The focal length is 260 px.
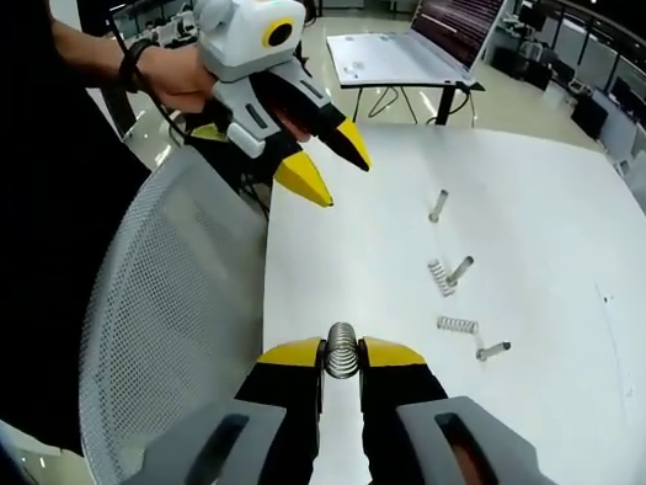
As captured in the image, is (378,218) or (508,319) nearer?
(508,319)

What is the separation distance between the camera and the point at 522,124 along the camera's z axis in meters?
2.010

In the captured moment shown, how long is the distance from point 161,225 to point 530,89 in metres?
5.093

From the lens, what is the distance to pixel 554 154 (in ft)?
1.578

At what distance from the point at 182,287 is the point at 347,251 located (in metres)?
0.211

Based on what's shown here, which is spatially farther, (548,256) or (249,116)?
(548,256)

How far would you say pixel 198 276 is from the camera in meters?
0.273

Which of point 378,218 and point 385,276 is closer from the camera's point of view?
point 385,276

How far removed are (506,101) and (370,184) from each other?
3344mm

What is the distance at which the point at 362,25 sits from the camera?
12.036 feet

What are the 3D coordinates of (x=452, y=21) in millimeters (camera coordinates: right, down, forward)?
(265, -459, 344)

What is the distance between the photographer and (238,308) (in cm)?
31.2

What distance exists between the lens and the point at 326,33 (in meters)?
3.399

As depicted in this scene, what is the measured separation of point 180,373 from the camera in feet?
0.744

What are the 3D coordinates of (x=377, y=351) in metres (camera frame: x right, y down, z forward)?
(0.021, 0.044, 0.096)

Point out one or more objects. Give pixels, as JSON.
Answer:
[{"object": "mesh chair", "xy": [166, 334]}]

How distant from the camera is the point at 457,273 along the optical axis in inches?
11.37

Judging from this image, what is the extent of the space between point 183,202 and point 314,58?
3468mm
